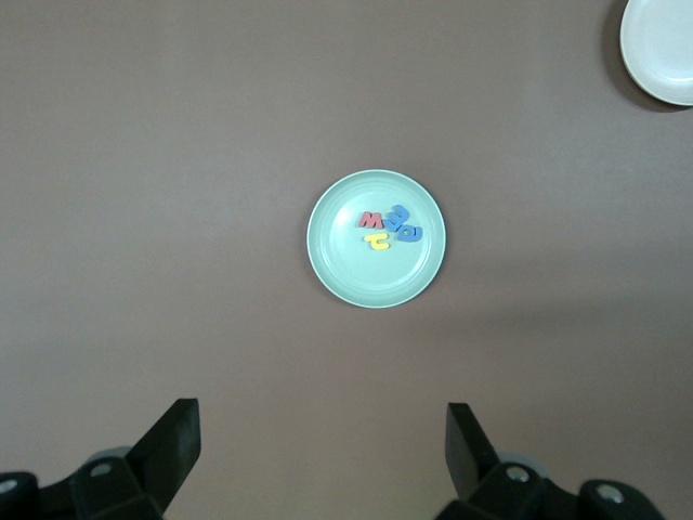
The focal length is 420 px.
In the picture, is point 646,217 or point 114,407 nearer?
point 646,217

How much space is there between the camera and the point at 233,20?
0.607 m

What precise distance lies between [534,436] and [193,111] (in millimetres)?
721

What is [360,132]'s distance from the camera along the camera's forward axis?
0.615 meters

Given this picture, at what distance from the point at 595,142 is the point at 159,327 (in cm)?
71.3

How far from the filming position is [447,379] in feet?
2.125

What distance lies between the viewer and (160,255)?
2.128 feet

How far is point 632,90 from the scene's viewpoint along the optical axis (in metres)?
0.592

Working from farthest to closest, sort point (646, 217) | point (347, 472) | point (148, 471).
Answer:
1. point (347, 472)
2. point (646, 217)
3. point (148, 471)

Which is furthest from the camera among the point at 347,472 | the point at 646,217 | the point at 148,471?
the point at 347,472

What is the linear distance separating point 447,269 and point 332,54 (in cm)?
35.6

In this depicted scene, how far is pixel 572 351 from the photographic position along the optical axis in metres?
0.634

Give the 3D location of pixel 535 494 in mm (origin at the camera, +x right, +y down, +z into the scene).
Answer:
(44, 54, 98)

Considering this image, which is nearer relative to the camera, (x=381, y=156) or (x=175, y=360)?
(x=381, y=156)

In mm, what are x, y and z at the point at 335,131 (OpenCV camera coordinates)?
(-22, -195, 616)

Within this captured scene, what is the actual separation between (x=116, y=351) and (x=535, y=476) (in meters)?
0.710

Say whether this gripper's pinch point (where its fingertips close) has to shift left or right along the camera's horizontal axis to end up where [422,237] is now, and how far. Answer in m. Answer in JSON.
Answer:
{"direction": "right", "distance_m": 0.117}

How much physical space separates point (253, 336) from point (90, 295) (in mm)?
270

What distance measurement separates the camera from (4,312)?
670 millimetres

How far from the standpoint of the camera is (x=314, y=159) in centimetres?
62.2

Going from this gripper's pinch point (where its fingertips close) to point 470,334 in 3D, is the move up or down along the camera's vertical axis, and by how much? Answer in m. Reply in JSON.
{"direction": "down", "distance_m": 0.044}

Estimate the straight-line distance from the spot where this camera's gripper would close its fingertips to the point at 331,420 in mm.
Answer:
534

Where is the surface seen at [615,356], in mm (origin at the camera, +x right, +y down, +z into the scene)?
(403, 140, 632)

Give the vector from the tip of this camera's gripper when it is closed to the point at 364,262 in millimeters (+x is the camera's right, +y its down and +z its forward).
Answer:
(32, -65, 464)

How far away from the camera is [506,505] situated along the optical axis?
0.306 ft

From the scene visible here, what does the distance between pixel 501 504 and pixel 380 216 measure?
541 millimetres
